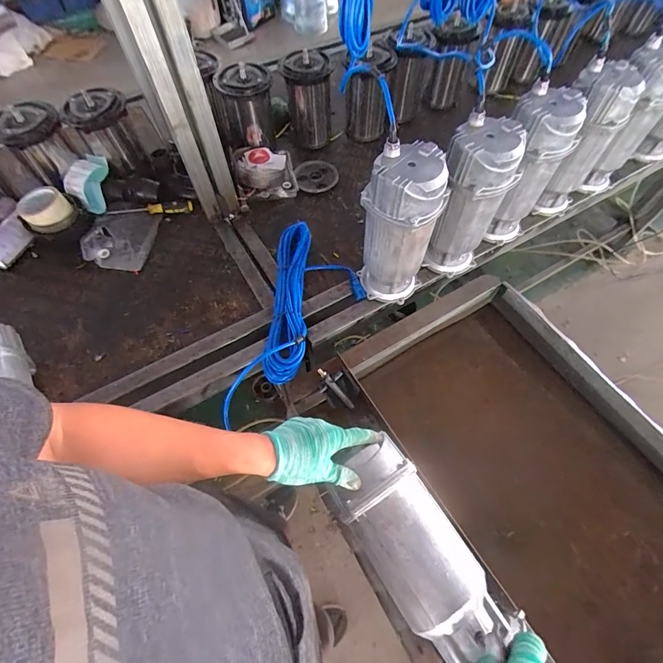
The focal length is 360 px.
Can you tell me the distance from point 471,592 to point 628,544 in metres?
0.52

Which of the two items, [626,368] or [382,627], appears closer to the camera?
[382,627]

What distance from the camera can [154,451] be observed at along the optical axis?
39.7 centimetres

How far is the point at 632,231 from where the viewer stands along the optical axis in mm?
1815

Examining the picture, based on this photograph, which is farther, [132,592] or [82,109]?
[82,109]

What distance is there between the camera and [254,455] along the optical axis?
17.39 inches

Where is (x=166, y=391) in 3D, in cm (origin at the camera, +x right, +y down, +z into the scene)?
(-31.4, 11.4, 67.9)

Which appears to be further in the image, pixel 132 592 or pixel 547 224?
pixel 547 224

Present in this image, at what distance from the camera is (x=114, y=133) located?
856 mm

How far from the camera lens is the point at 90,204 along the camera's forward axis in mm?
901

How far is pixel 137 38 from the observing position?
544 millimetres

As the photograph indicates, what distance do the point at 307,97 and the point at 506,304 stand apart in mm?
749

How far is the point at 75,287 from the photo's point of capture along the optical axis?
841 mm

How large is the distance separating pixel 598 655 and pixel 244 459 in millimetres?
777

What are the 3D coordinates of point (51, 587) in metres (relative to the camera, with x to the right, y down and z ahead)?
(-0.137, 0.125, 0.174)

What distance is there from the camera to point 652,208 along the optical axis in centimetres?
171.8

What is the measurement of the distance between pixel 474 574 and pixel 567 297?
173.3 cm

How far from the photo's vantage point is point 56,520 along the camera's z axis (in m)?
0.20

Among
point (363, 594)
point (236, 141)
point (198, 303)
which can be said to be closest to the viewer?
point (198, 303)

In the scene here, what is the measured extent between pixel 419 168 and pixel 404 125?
770 mm

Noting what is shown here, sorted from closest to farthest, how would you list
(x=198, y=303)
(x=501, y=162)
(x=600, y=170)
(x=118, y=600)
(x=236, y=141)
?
(x=118, y=600) → (x=501, y=162) → (x=198, y=303) → (x=600, y=170) → (x=236, y=141)

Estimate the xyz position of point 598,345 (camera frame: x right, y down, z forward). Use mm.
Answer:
(1251, 66, 1668)

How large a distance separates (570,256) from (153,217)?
5.744 ft
